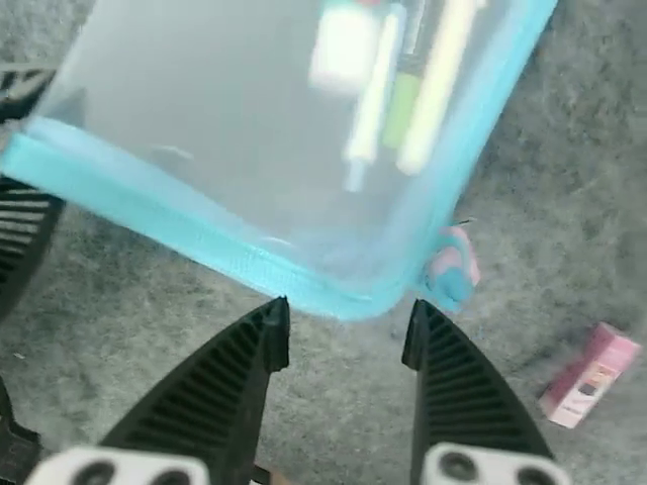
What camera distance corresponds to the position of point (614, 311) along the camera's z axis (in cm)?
24.3

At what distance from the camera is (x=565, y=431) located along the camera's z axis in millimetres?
270

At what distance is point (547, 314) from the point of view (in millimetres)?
244

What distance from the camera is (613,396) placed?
262mm

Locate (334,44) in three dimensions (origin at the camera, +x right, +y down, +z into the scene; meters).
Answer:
(0.000, -0.087, 0.200)

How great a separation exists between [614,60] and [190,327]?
0.799 feet

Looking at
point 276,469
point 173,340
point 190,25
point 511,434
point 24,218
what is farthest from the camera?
point 276,469

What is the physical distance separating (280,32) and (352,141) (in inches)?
2.20

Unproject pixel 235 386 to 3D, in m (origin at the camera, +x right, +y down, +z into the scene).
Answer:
(-0.021, 0.031, 0.097)

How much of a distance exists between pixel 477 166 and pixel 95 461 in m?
0.194

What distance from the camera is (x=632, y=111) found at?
0.211m

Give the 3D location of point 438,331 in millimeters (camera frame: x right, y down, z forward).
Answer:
(27, 23, 116)

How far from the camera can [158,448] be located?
0.079 meters

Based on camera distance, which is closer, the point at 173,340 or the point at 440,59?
the point at 440,59

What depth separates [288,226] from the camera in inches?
8.66

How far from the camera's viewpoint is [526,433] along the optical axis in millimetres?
83

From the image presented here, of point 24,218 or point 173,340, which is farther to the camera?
point 173,340

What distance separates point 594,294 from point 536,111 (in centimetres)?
10.2

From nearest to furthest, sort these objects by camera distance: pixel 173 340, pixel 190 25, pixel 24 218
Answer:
pixel 24 218, pixel 190 25, pixel 173 340

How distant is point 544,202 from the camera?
0.224m

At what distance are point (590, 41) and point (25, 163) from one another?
0.745 feet

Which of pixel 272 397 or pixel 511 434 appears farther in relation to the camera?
pixel 272 397

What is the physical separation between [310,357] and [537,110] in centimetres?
16.9
